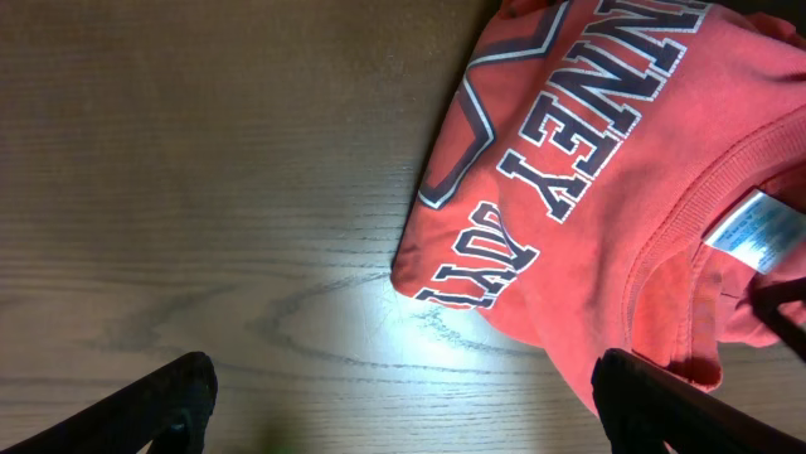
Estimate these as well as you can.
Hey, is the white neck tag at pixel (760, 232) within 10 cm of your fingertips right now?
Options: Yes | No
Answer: No
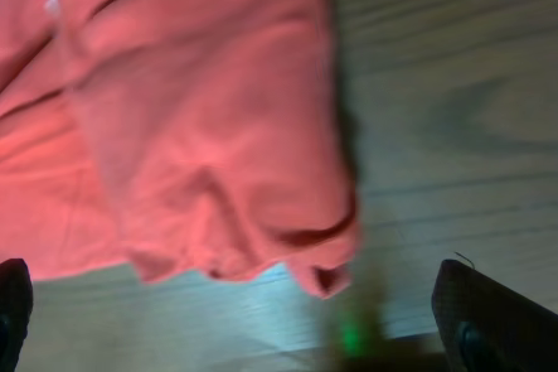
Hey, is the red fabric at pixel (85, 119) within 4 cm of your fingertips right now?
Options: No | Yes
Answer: No
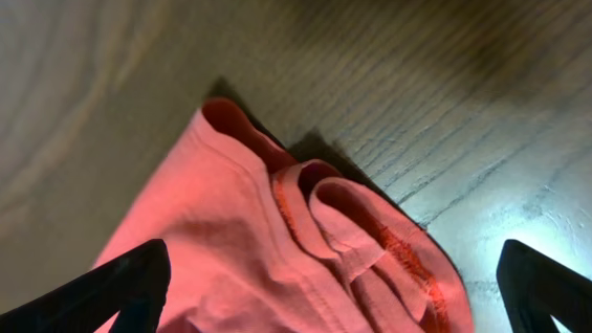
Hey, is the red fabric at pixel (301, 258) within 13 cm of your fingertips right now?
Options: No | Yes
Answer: Yes
